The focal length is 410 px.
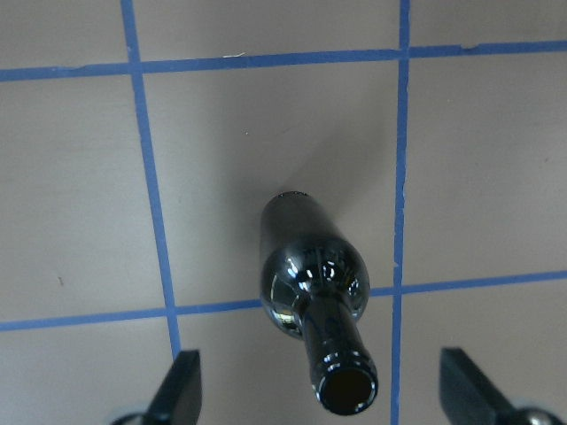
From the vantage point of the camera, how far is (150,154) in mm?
380

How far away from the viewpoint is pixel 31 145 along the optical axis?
369 millimetres

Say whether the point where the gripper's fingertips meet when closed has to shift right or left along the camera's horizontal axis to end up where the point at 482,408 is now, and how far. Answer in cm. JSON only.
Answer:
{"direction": "right", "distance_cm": 4.3}

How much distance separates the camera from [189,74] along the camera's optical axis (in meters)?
0.364

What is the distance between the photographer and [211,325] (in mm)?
433

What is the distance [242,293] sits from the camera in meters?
0.426

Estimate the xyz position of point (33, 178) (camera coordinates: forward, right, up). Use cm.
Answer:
(37.6, -23.4, 3.1)

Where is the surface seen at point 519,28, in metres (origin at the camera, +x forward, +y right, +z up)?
(0.377, 0.215, 0.169)

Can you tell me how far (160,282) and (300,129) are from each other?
0.678 ft

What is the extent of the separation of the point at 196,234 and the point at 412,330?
25.9 cm

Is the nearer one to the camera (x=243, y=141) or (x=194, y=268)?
(x=243, y=141)

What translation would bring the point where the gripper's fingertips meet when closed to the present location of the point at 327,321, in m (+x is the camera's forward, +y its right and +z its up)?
(0.049, 0.009, 0.002)

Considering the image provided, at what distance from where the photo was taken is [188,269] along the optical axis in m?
0.414

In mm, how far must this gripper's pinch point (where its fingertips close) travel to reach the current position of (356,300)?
98

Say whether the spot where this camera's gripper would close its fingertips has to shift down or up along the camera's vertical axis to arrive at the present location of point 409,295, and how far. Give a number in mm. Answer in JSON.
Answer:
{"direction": "down", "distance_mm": 32}

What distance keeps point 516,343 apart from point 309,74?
0.384 metres

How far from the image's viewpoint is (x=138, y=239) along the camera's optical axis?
40.1cm

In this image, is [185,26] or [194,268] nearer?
[185,26]

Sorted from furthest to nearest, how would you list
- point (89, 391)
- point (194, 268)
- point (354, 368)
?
point (89, 391) → point (194, 268) → point (354, 368)

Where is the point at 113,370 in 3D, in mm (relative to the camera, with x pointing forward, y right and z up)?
(437, -185, -170)

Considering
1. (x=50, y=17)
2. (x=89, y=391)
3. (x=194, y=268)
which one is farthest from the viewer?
(x=89, y=391)

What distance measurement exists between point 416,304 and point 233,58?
314 millimetres

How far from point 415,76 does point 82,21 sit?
0.973 ft

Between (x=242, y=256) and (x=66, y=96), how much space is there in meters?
0.217

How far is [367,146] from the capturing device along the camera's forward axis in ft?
1.296

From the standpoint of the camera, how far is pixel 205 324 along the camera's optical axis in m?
0.432

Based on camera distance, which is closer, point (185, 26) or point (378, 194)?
point (185, 26)
